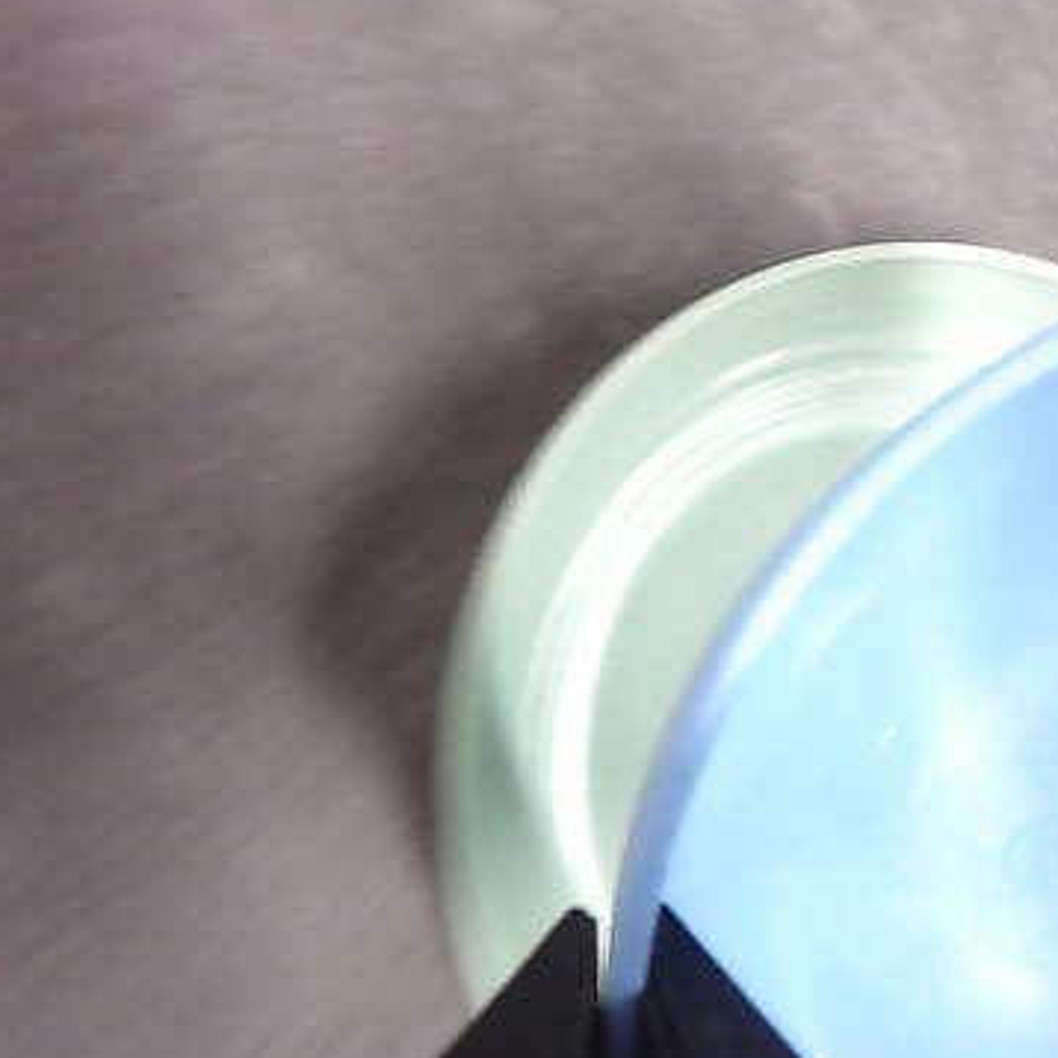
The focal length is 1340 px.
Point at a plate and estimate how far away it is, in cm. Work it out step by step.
Position in the image: (601, 607)
Endpoints: (437, 855), (927, 244)
Size in pixels = √((927 − 437)² + (855 − 244)²) = 783 px
Physical size ≈ 14.6 cm
Depth = focal length × physical size ÷ size in pixels = 1340 × 14.6 ÷ 783 = 25.0 cm
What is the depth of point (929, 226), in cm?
29.0
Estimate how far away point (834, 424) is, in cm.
26.6
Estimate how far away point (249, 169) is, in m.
0.25
